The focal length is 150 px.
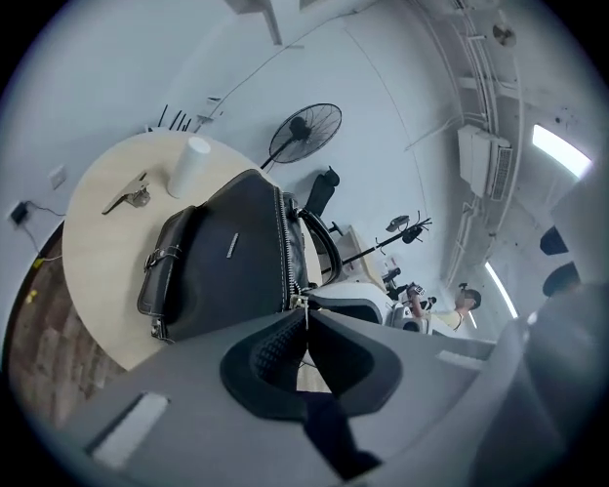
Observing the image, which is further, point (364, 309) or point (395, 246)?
point (395, 246)

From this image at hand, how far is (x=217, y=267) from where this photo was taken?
0.16 m

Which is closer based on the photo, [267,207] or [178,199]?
[267,207]

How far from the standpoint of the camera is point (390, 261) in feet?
10.88

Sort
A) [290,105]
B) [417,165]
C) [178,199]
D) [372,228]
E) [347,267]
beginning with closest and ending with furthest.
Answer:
[178,199] → [290,105] → [417,165] → [372,228] → [347,267]

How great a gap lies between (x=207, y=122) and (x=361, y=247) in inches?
105.70

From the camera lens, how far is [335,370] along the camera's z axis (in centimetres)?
7.5

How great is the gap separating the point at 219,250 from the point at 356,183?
83.68 inches

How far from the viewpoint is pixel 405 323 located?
0.450 feet

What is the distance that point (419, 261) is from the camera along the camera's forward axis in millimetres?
3488

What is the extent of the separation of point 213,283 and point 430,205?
10.581 feet

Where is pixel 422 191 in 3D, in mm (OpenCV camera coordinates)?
(1949, -851, 1972)

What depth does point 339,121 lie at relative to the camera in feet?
3.57

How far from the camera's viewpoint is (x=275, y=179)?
183.4 cm

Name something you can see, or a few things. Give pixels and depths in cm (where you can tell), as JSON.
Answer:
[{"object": "buckled strap", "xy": [163, 254]}, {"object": "small metal plate", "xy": [231, 247], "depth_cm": 16.1}]

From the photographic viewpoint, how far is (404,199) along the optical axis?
2098 millimetres

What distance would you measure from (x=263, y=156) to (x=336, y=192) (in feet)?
3.62

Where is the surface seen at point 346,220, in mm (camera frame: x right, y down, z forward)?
(718, -397, 2413)
